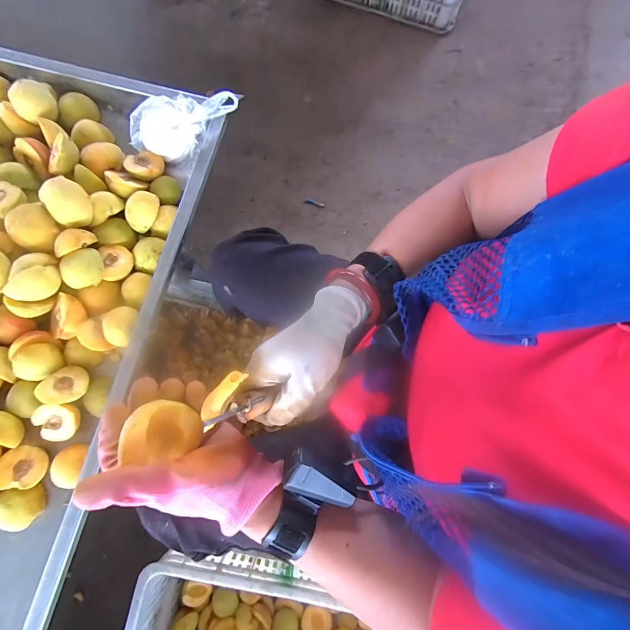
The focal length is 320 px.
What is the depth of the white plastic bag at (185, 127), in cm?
53.7
